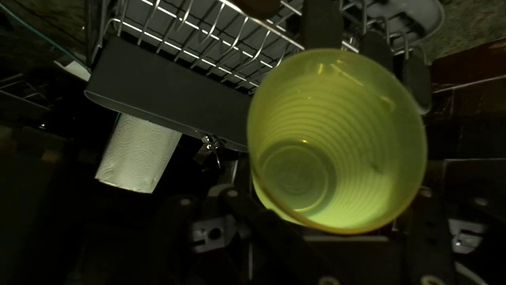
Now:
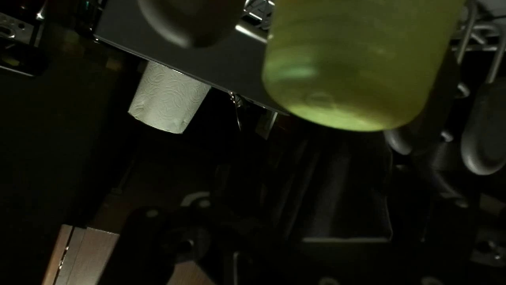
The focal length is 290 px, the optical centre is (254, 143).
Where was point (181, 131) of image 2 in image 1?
[151, 191]
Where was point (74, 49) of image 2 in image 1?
[5, 145]
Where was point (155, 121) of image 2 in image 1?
[127, 181]
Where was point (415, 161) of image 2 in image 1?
hidden
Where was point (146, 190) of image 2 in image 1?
[107, 272]
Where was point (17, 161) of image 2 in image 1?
out of view
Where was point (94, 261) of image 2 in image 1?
out of view
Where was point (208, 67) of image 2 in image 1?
[186, 113]
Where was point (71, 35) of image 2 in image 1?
[2, 130]
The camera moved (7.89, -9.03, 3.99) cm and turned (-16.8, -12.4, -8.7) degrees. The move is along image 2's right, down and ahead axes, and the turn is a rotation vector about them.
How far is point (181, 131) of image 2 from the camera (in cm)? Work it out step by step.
Match in image 1: (151, 191)
Lens distortion: small
With the camera's turn undone = (151, 191) rotated by (16.8, 12.4, 8.7) degrees = (218, 94)
Parallax in x = 218 − 181 = 37 px
Pixels from centre = 218 − 254 = -36 px
Depth = (focal length × move right − pixels from centre × move ahead) / parallax = (290 × 7.89 − (-36) × 3.99) / 37 = (2288.1 − (-143.64)) / 37 = 2431.74 / 37 = 65.7 cm
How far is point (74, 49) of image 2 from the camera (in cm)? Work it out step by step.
Match in image 1: (5, 145)
Lens distortion: small
With the camera's turn undone = (5, 145) rotated by (16.8, 12.4, 8.7) degrees = (96, 33)
Parallax in x = 96 − 74 = 22 px
Pixels from centre = 96 − 254 = -158 px
Depth = (focal length × move right − pixels from centre × move ahead) / parallax = (290 × 7.89 − (-158) × 3.99) / 22 = (2288.1 − (-630.42)) / 22 = 2918.52 / 22 = 132.7 cm
